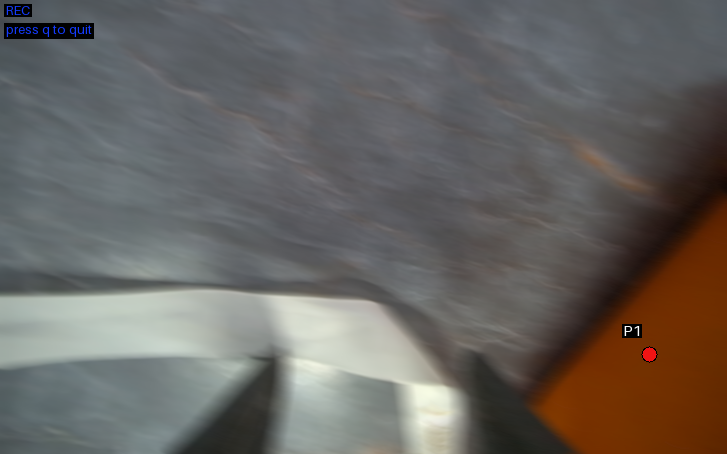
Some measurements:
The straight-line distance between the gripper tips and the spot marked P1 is 12.3 centimetres.
